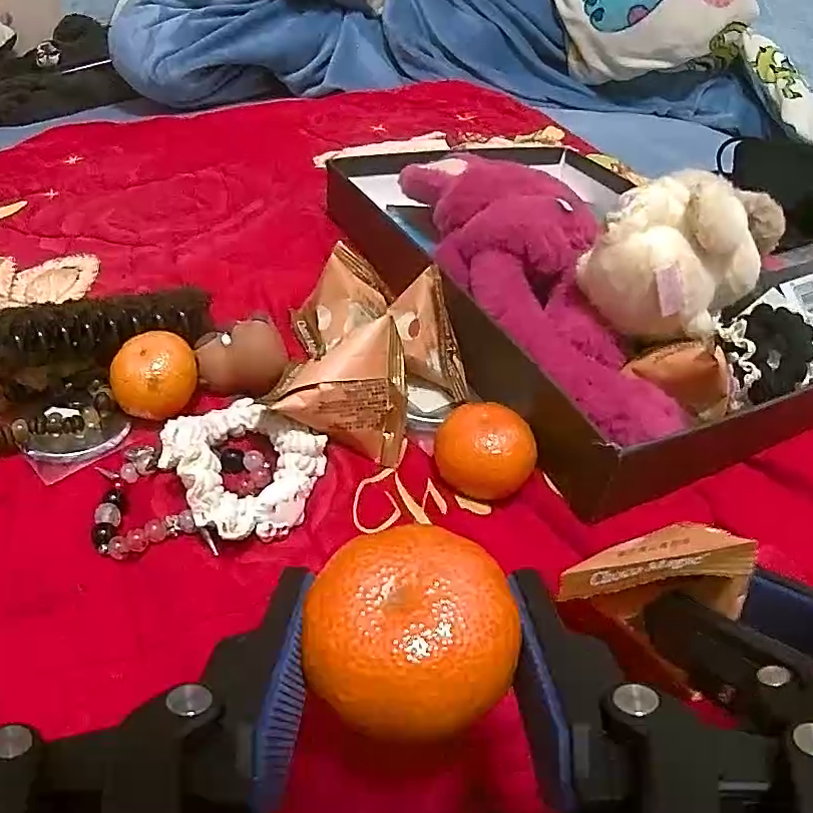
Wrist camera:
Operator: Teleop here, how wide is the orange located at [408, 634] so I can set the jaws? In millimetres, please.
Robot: 36 millimetres.
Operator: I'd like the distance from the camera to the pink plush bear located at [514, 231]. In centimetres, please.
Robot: 28 centimetres.
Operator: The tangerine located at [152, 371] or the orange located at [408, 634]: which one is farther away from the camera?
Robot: The tangerine.
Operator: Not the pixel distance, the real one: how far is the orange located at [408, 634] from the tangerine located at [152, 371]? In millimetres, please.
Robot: 189 millimetres.
